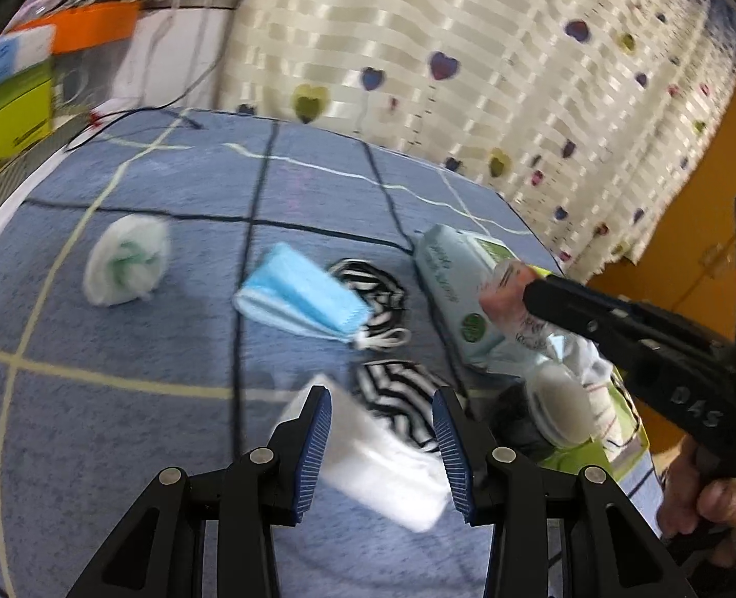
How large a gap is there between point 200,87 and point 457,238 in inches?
21.11

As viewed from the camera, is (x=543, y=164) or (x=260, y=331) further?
(x=543, y=164)

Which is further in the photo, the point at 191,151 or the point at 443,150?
the point at 443,150

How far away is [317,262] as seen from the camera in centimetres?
26.3

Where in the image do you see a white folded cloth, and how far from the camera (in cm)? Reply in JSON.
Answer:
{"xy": [381, 458], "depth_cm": 15.1}

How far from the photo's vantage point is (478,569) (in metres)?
0.135

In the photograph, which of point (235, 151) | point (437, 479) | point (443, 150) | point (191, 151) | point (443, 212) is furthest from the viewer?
point (443, 150)

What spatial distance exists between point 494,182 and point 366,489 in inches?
30.63

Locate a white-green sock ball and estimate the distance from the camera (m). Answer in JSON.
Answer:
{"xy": [125, 261], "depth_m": 0.146}

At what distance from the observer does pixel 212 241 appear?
0.763 ft

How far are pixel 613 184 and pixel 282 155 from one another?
36.80 inches

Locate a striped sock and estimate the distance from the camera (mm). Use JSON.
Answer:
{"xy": [397, 392], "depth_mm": 173}

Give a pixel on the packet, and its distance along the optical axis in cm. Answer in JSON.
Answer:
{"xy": [504, 299], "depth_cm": 15.4}

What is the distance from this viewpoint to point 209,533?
0.108 m

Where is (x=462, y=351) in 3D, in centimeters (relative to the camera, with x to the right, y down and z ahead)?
(7.8, 4.3, 25.0)

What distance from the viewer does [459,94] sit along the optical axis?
0.545 metres

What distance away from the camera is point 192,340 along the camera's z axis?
0.175 m

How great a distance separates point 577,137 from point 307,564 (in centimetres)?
103.6

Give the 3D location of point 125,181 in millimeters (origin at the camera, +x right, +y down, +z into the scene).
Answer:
(-248, -123, 235)

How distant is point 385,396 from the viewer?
17.3cm

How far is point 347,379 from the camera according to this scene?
0.665ft

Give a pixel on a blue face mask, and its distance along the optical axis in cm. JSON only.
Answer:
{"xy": [299, 294], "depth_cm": 20.0}
